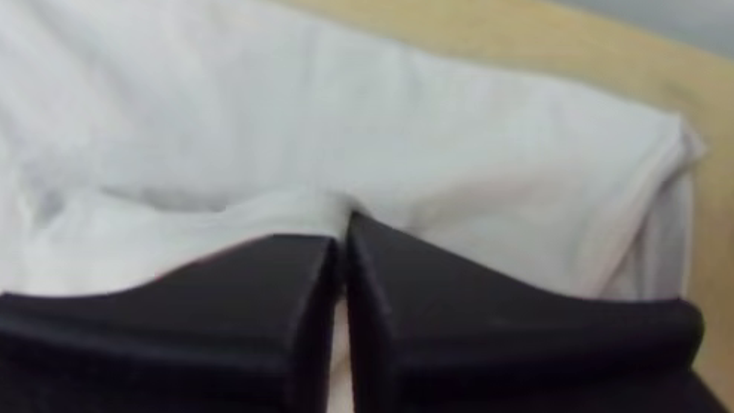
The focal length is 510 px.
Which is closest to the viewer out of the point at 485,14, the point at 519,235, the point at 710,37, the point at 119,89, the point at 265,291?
the point at 265,291

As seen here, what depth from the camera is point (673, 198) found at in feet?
0.697

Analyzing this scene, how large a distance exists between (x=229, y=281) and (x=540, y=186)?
0.172 m

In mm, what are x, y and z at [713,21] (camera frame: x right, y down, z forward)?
(260, -120, 296)

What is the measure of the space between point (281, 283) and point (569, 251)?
166 mm

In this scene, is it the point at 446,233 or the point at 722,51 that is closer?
the point at 446,233

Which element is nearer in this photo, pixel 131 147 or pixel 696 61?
pixel 131 147

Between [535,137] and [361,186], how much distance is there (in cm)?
7.8

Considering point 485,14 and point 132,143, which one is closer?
point 132,143

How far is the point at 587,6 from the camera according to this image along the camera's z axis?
315 mm

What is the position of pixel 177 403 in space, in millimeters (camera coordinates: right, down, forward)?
(-16, 18, 41)

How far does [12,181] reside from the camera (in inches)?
8.09

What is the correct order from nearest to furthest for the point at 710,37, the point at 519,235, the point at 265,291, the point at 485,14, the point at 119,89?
the point at 265,291 → the point at 519,235 → the point at 119,89 → the point at 485,14 → the point at 710,37

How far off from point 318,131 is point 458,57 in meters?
0.081

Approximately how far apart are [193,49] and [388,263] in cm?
20.4

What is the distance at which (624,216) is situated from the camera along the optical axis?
0.662ft

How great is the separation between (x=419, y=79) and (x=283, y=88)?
0.065 meters

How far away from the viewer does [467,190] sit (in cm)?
20.7

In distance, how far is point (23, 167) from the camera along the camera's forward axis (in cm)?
20.9

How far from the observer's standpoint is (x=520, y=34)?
25.2cm

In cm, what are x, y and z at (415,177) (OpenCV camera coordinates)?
(2.0, -1.2, 21.1)

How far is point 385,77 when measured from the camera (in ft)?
0.781

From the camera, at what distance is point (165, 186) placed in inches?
8.36
